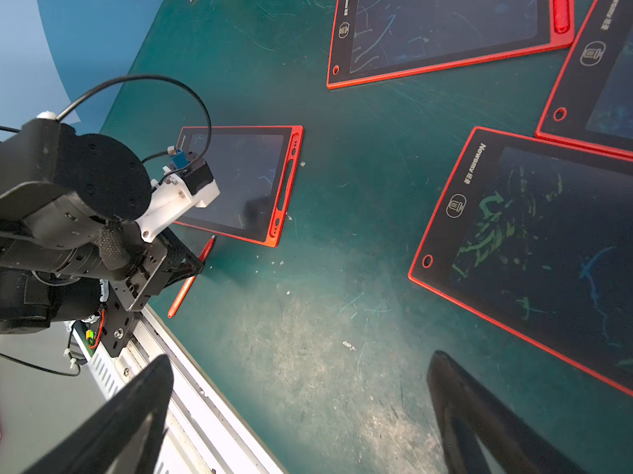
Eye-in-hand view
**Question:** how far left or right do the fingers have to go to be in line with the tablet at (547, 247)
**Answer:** 0.191 m to the right to line up with the tablet at (547, 247).

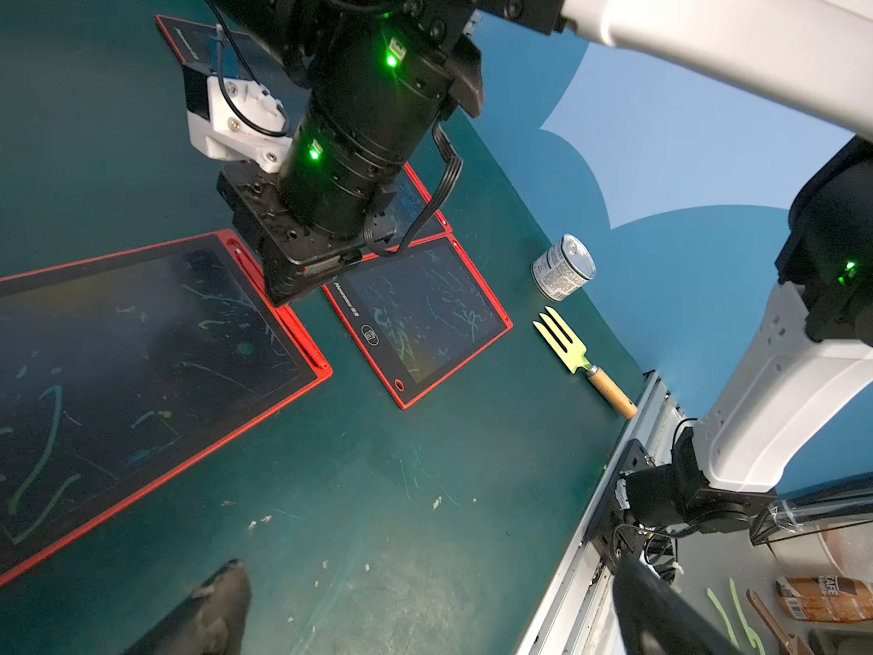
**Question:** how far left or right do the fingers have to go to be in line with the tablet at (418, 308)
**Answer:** 0.015 m to the left to line up with the tablet at (418, 308).

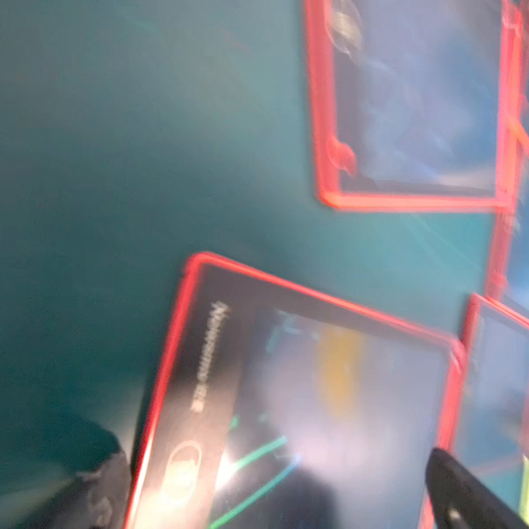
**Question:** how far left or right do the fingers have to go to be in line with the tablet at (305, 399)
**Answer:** 0.012 m to the right to line up with the tablet at (305, 399).

